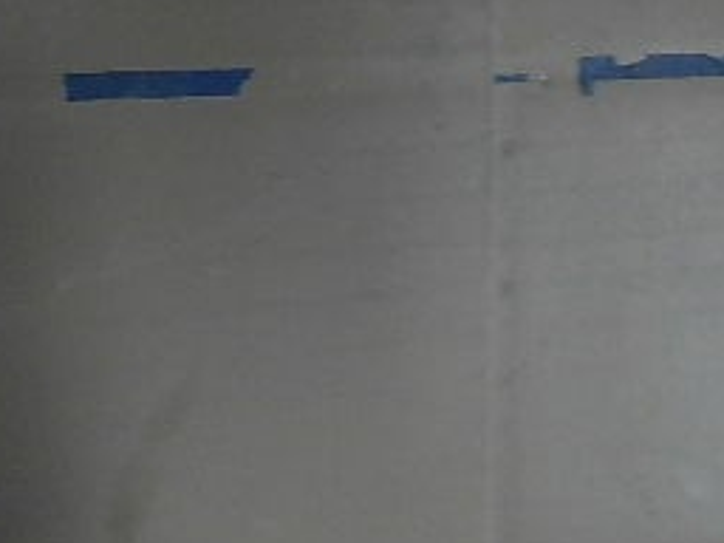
Need depth of the surface at <352, 120> from the camera.
A: 20.9in B: 31.7in C: 48.2in
Answer:
A
The surface at <476, 261> is how far from the camera?
A: 36.9in B: 61.5in C: 102.4in D: 22.2in
Answer:
D
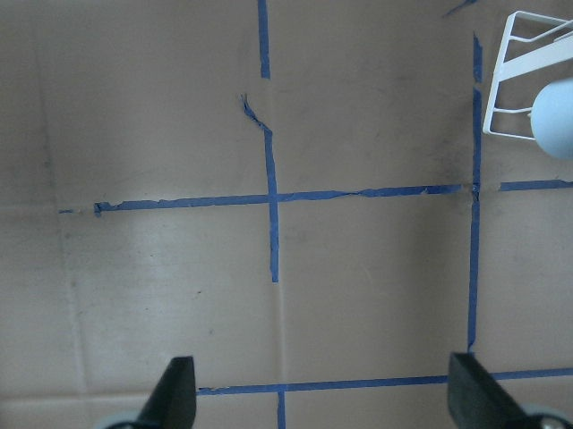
Need depth of the surface at <337, 312> from the camera.
A: 19.9in B: 12.0in C: 33.0in
Answer:
A
The surface at <241, 288> is how far from the camera?
A: 9.3in B: 19.6in C: 41.5in D: 87.5in
Answer:
B
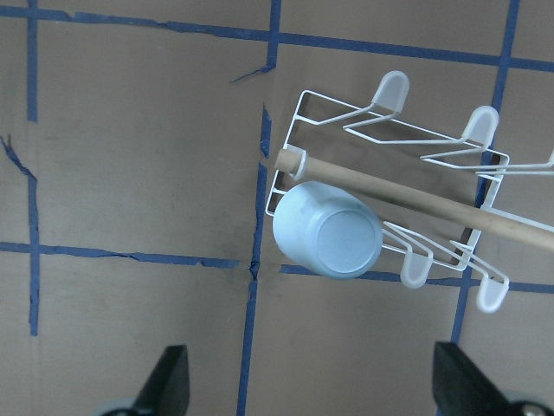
Need depth of the surface at <361, 337> from the camera.
A: 18.2in B: 34.8in
Answer:
A
The surface at <492, 131> is how far from the camera?
A: 17.7in B: 3.9in C: 6.4in D: 10.7in
Answer:
D
